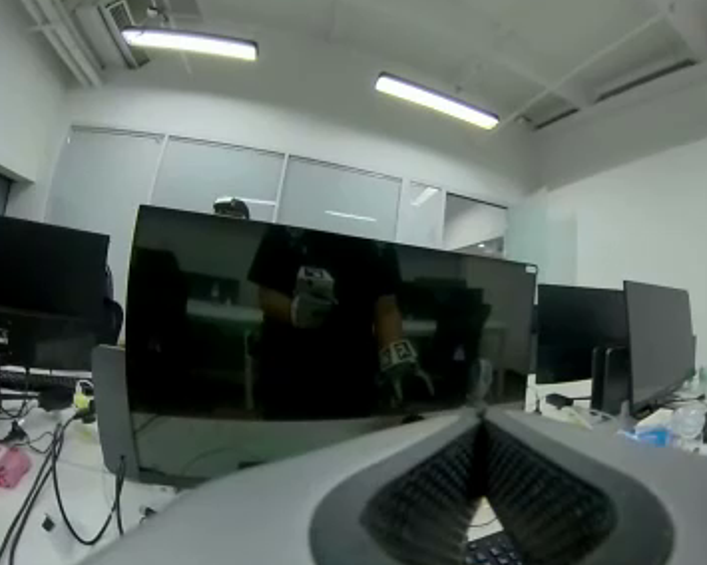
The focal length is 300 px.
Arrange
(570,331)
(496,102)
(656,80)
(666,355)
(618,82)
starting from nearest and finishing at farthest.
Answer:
(666,355) → (570,331) → (656,80) → (618,82) → (496,102)

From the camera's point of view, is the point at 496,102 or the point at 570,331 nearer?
the point at 570,331

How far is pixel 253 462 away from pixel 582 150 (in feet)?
12.075

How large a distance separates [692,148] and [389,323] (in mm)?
2824

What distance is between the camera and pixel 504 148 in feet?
10.431

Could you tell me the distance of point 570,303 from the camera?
89.3cm

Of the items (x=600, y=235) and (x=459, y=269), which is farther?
(x=600, y=235)

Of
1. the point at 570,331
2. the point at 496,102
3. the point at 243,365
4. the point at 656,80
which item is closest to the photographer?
the point at 243,365

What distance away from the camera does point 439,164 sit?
3056 millimetres

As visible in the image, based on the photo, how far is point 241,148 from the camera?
2800 millimetres

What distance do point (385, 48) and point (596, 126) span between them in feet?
7.989

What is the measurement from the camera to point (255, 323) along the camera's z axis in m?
0.404

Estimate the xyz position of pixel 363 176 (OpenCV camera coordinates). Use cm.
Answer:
(6.3, -105.9, 296.5)

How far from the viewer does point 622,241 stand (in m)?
1.877

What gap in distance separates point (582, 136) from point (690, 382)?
2923 mm

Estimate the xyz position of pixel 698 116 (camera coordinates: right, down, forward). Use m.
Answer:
(2.580, -1.397, 1.107)

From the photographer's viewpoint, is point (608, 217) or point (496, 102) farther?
point (496, 102)

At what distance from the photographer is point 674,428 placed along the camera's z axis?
325 mm

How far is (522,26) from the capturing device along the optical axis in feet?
5.985

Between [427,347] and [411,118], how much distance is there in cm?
320.5

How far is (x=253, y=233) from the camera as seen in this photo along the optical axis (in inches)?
15.81

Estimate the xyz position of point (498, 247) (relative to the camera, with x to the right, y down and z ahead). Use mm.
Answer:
(1741, -432, 3331)

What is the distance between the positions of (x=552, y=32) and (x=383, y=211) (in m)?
2.372
